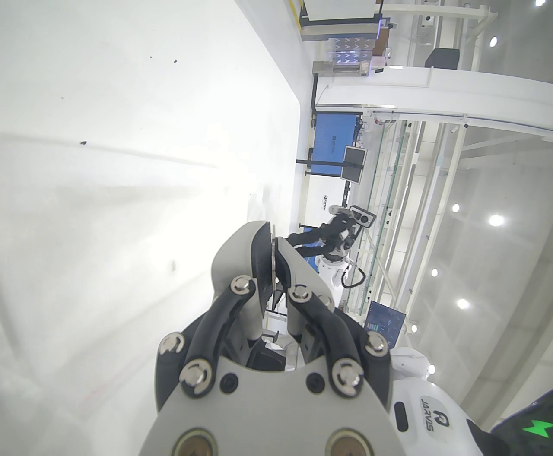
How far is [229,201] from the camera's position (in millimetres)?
341

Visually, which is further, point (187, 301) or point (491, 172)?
point (491, 172)

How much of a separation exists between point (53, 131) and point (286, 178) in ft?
1.989

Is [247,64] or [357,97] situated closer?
[247,64]

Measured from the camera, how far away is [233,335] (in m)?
0.083

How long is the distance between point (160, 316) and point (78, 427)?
11.1cm

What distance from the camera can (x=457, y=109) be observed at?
3247 mm

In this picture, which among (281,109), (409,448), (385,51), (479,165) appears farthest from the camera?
(479,165)

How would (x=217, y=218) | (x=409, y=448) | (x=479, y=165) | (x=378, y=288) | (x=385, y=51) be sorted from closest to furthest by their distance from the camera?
(x=217, y=218)
(x=409, y=448)
(x=385, y=51)
(x=479, y=165)
(x=378, y=288)

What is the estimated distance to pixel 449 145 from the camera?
404.8 cm

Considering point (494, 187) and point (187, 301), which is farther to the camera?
point (494, 187)

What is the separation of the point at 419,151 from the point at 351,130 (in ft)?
6.620

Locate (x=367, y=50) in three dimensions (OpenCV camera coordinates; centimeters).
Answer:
(157.3, -304.4, 318.9)

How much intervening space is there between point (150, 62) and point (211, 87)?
9.8cm

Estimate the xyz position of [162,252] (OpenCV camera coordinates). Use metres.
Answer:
(-0.110, 0.017, 0.207)

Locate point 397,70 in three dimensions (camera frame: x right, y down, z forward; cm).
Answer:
(223.7, -294.6, 344.7)

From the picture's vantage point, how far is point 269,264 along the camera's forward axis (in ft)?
0.405

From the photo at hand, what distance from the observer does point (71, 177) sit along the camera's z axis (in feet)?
0.416

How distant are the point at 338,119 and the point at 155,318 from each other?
4613 millimetres

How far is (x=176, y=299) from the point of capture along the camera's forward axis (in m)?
0.238

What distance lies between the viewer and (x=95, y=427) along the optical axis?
0.554 feet

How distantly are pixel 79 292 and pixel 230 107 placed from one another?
0.981ft

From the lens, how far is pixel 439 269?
14.959ft
